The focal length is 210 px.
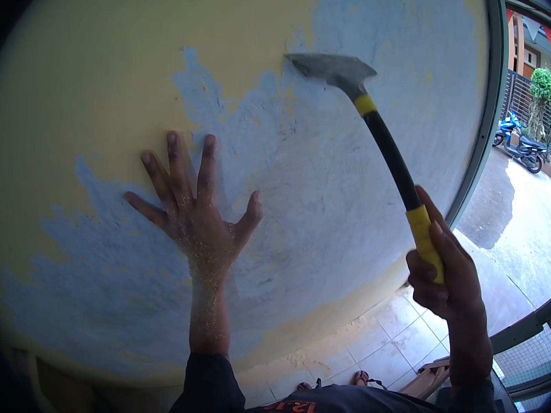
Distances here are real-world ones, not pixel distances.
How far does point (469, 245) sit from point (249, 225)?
8.087 ft

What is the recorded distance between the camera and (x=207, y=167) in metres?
0.209

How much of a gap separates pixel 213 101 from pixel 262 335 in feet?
2.467

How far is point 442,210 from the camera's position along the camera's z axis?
2.384ft

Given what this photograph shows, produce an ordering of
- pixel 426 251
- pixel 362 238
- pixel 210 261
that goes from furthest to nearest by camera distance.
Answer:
pixel 362 238 → pixel 210 261 → pixel 426 251

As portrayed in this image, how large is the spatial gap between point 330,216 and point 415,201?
0.681 ft

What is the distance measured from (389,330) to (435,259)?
1.491 m

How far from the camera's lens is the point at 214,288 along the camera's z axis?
0.260 m

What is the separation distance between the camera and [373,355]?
1092 millimetres

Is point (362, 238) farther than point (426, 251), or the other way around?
point (362, 238)

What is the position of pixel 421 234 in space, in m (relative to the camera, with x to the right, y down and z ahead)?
(0.144, 0.029, 0.173)

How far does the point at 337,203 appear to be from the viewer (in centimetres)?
36.6

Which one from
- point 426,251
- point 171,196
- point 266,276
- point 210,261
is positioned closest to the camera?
point 426,251

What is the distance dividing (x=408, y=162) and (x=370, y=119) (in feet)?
0.923

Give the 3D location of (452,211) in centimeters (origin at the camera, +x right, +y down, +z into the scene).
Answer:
(90.0, 3.1, 80.4)

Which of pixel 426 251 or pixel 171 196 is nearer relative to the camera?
pixel 426 251

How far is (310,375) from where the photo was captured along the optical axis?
109.8 cm

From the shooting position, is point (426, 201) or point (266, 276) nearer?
point (426, 201)

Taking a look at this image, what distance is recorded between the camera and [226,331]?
1.083 feet

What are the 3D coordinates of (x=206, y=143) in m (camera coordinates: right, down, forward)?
(-0.074, -0.066, 0.208)

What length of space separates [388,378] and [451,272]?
4.909ft

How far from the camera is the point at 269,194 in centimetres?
29.1

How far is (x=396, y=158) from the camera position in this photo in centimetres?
18.3
